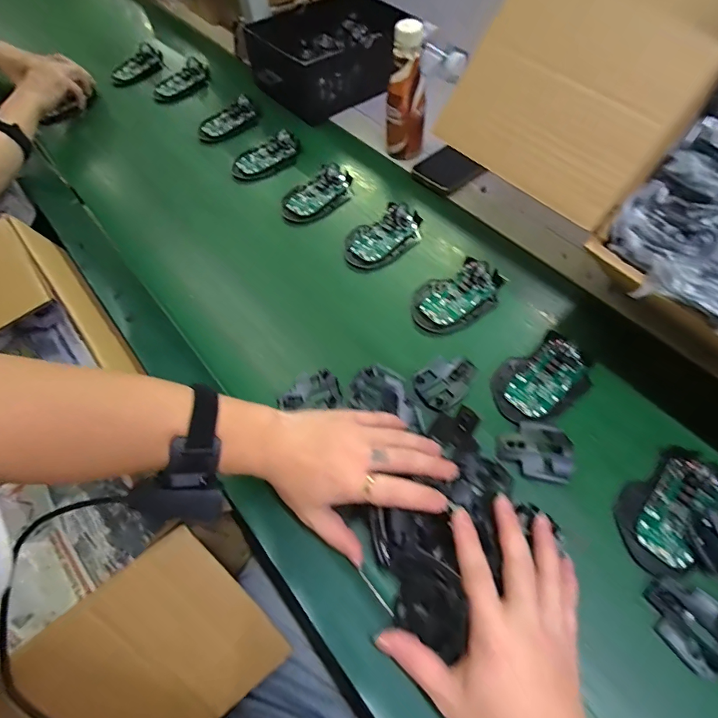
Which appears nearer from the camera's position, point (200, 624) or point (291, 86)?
point (200, 624)

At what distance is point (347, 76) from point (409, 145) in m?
0.161

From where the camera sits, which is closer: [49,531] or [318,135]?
[49,531]

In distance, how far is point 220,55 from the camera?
0.775m

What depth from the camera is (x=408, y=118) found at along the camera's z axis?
585 mm

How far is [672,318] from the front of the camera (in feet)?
1.540

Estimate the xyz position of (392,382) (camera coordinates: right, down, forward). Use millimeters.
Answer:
(35, 24, 437)

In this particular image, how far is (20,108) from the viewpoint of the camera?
646 millimetres

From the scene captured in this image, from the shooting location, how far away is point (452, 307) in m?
0.489

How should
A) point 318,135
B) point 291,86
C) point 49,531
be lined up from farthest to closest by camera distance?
point 318,135 → point 291,86 → point 49,531

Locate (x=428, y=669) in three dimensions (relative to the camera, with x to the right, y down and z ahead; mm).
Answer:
(49, 222, 301)

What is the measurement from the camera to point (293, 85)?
0.663 meters

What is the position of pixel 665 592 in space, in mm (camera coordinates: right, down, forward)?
(243, 185, 335)

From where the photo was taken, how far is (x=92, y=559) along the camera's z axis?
0.411 metres

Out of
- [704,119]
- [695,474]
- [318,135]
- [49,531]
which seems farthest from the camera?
[318,135]

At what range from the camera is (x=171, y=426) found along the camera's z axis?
30.3 centimetres

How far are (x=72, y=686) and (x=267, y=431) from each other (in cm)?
24.4

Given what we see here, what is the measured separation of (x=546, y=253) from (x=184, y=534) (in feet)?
1.679

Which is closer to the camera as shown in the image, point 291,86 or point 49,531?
point 49,531

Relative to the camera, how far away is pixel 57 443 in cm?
26.7

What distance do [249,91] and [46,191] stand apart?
0.372 m

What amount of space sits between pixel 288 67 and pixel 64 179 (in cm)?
39.9

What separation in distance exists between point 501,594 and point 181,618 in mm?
268
